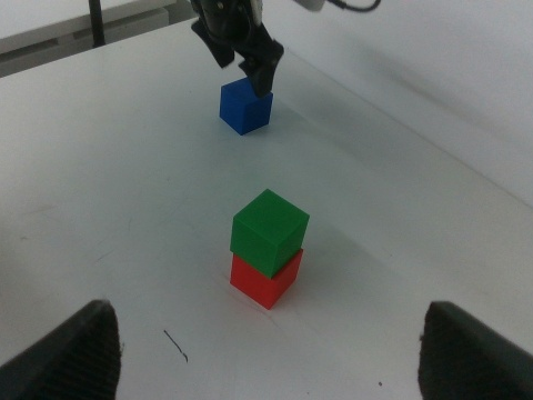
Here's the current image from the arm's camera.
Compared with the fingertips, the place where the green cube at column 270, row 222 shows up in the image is higher.
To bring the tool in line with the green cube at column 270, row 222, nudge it right.
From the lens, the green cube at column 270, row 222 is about 44.4cm away.
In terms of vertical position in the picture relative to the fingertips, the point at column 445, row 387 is further down.
